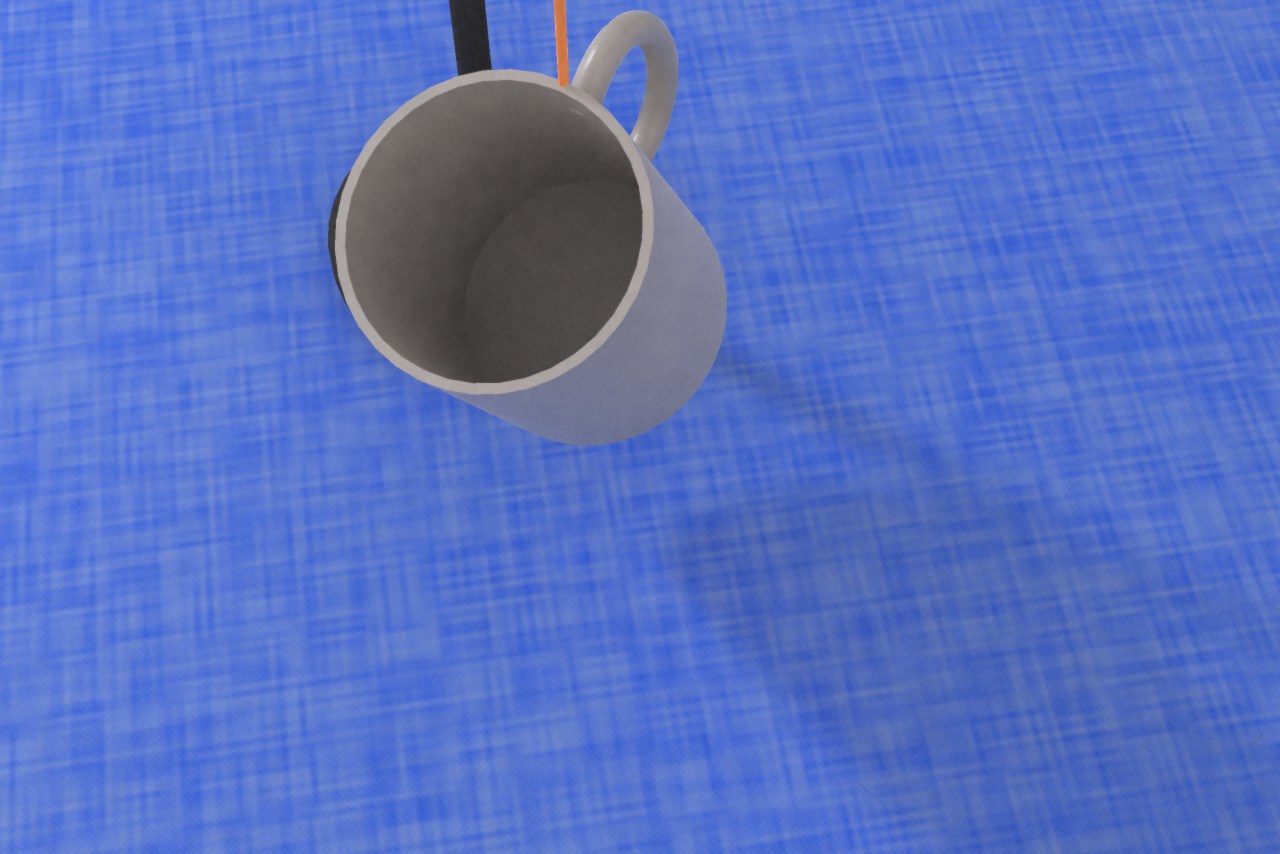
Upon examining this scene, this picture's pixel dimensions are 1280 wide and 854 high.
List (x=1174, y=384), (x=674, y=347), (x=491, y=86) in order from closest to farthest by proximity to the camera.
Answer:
(x=491, y=86), (x=674, y=347), (x=1174, y=384)

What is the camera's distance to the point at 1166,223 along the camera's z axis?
2.354 feet

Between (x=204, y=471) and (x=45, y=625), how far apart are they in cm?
7.5

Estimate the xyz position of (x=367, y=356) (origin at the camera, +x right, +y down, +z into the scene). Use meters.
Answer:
(-0.098, -0.025, 0.687)

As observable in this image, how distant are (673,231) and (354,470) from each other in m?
0.184

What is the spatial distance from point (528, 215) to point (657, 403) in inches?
3.33

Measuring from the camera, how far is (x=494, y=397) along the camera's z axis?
0.514 metres

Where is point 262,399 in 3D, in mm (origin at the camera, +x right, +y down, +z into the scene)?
(-134, -10, 678)

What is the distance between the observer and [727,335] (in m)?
0.691

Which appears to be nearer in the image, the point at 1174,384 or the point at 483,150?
the point at 483,150

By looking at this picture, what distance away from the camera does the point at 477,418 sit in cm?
67.3

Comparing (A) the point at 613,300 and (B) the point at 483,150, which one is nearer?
(B) the point at 483,150

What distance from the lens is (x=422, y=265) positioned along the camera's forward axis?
58.5cm

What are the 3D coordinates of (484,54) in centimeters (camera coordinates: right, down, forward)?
(-5.1, -12.1, 62.1)

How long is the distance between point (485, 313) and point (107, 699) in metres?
0.175

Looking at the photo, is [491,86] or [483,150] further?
[483,150]

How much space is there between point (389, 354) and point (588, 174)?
0.418 feet

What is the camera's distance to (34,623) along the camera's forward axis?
0.632m

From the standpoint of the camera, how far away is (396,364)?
51.5 centimetres

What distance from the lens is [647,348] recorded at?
21.14 inches

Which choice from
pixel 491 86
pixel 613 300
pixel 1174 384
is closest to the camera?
pixel 491 86

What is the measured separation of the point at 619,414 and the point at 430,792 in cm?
13.6

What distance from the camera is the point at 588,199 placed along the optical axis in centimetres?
62.2
